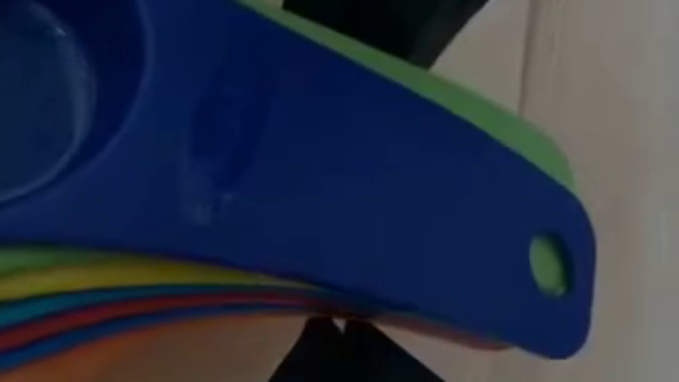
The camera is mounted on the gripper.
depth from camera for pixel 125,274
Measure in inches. 3.2
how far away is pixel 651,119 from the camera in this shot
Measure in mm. 220
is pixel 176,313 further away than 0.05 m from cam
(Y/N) Y
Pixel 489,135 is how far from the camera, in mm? 107
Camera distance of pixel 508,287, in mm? 100
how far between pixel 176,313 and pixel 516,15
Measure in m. 0.169
